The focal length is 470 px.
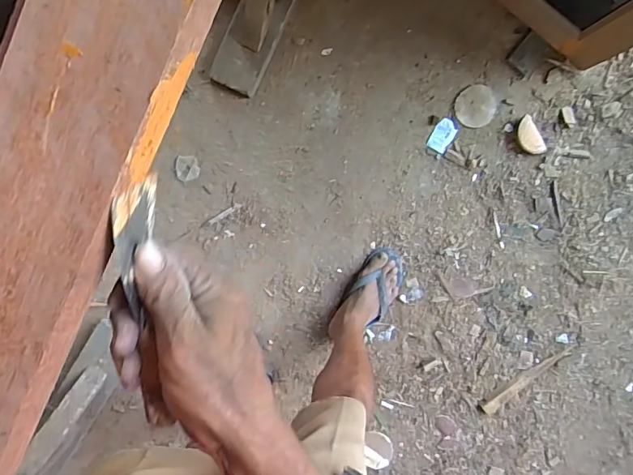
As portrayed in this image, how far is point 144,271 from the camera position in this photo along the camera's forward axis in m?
0.263

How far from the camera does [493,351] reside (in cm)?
112.8

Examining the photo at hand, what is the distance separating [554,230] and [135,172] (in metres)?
1.079

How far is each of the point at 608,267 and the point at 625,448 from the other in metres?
0.497

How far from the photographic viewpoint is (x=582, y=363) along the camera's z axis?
112.2 cm

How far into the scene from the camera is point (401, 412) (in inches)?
45.62

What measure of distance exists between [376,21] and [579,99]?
0.502 metres

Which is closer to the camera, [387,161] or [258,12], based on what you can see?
[258,12]

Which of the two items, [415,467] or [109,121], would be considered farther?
[415,467]

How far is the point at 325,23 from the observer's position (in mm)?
1066

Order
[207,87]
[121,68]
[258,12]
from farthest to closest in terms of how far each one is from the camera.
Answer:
[207,87] > [258,12] > [121,68]

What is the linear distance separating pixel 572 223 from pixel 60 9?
113.4cm

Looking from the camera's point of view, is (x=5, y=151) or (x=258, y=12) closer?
(x=5, y=151)

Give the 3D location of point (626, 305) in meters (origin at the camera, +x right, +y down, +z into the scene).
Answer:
(0.736, 0.161, 1.115)

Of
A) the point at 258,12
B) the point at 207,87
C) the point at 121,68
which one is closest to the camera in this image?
the point at 121,68

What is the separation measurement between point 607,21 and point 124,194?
991 mm

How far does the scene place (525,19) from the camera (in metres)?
1.051

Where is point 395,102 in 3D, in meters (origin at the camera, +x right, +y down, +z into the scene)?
(0.185, -0.317, 1.101)

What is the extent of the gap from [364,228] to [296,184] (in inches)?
7.72

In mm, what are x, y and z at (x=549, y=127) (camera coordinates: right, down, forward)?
(542, -256, 1091)

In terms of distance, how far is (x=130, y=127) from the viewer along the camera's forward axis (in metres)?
0.222

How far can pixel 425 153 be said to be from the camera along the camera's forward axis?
1.119 metres

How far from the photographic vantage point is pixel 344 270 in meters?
1.157
